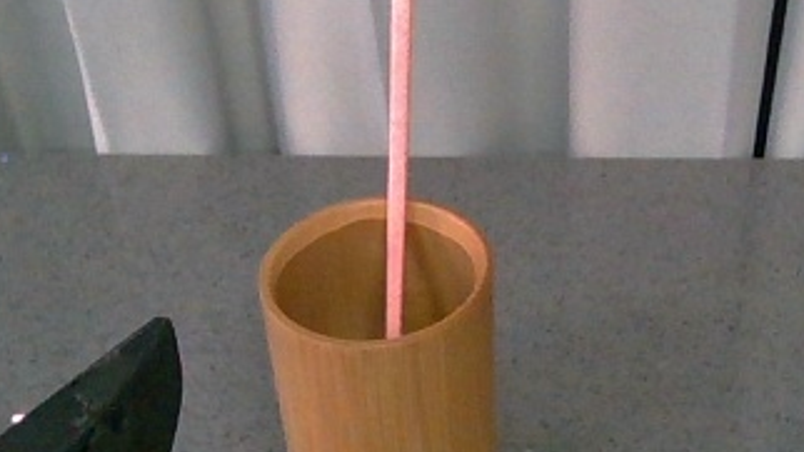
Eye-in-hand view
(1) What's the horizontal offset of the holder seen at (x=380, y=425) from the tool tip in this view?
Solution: left by 4.4 centimeters
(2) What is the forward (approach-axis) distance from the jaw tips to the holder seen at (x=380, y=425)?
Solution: about 15.9 centimeters
